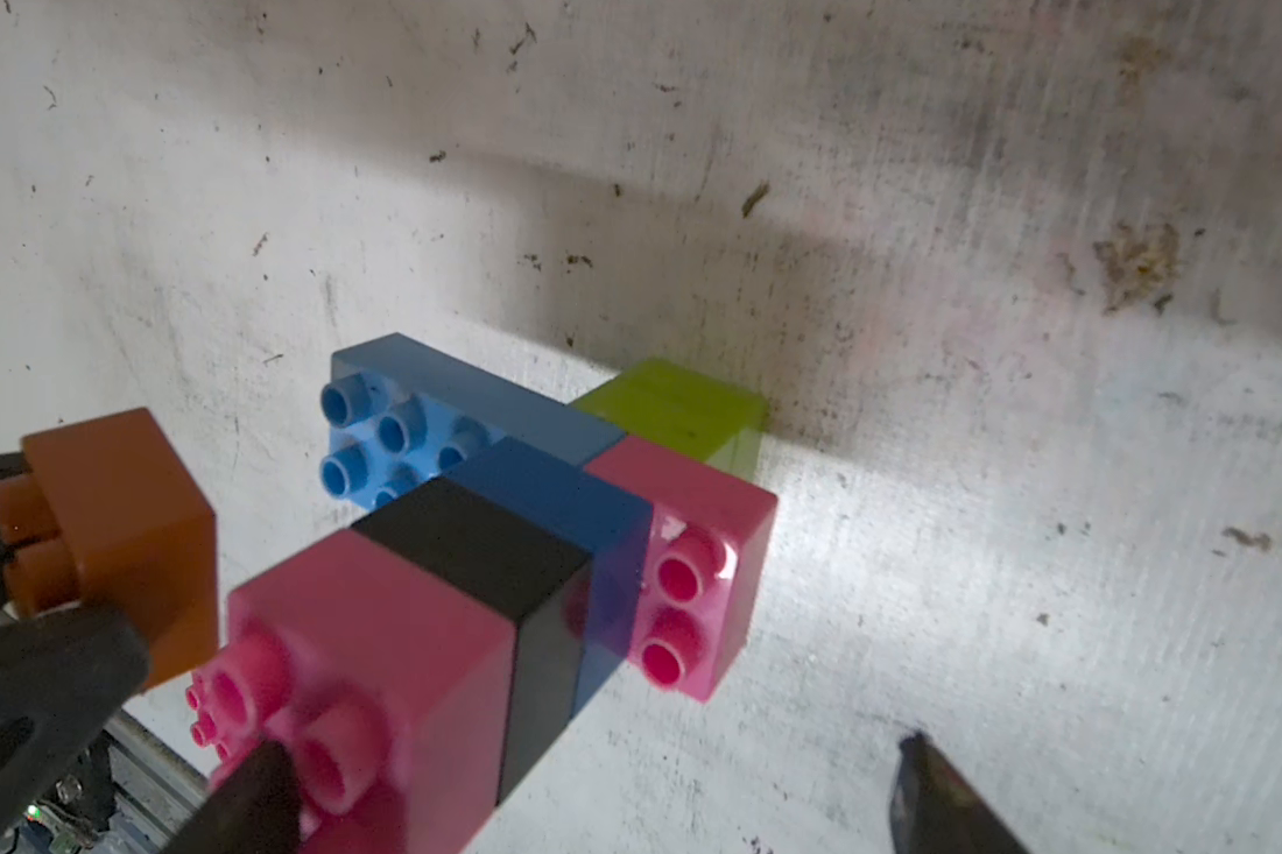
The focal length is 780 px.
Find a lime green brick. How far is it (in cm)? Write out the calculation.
Position in the image: (680, 403)
Edge pixels: (605, 382), (746, 433)
Size in the image = √((746 - 605)² + (433 - 382)²) = 150 px
Real size ≈ 3.3 cm
Distance from the camera = focal length × real size / size in the image = 780 × 3.3 / 150 = 17.2 cm
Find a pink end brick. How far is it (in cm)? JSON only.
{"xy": [382, 636], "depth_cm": 9.9}
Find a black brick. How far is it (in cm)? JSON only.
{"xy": [487, 560], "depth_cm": 11.5}
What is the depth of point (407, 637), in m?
0.099
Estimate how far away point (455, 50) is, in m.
0.198
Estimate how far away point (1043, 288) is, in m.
0.146
